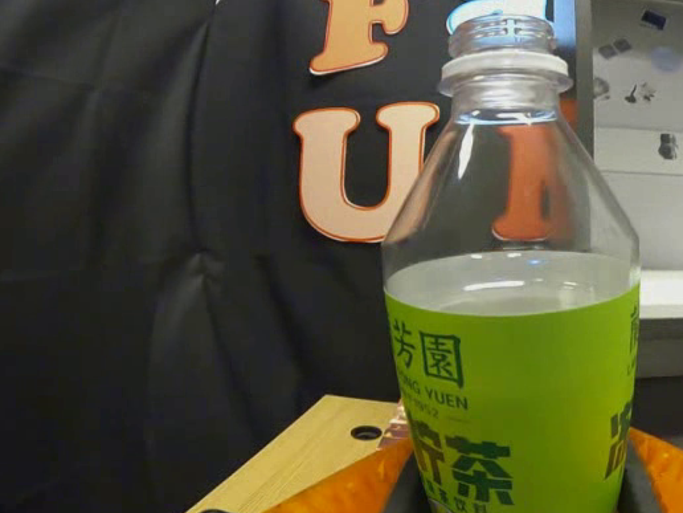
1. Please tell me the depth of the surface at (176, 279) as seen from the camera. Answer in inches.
36.5 inches
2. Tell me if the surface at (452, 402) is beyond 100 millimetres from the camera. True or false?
False
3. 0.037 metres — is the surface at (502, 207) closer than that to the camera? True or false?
False
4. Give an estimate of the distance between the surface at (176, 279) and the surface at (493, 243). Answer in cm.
94.8 centimetres
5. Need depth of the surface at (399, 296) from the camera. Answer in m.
0.093 metres
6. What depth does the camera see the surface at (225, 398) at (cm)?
97.7 centimetres
